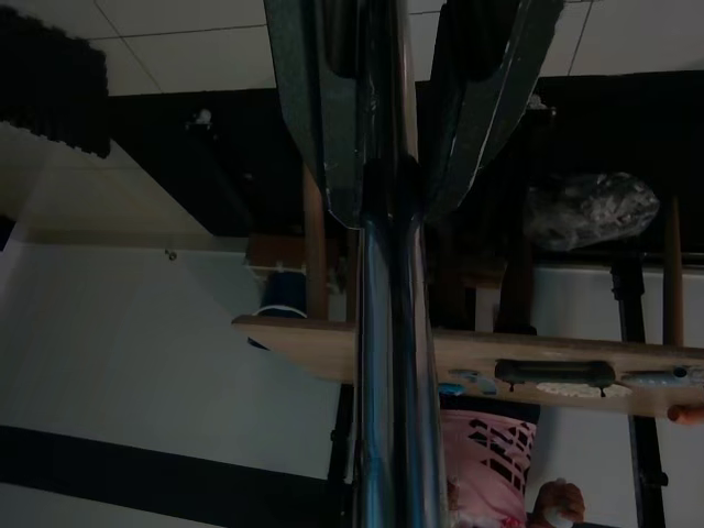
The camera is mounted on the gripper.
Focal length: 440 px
How much distance separates the camera from the point at (576,35)?
87 centimeters
What is the depth value of the point at (586,19)?
84 centimeters
In three-dimensional space, how far apart are the point at (481,442) and the point at (633,196)?
78 centimeters
How far away does the point at (678,318) sit from the point where this was shot?
104 centimeters
the depth at the point at (481,442)?
111 centimeters
How far does the camera sit from the point at (453,381)?
100 centimeters
Estimate the distance from the camera to the point at (433,157).
8 centimeters
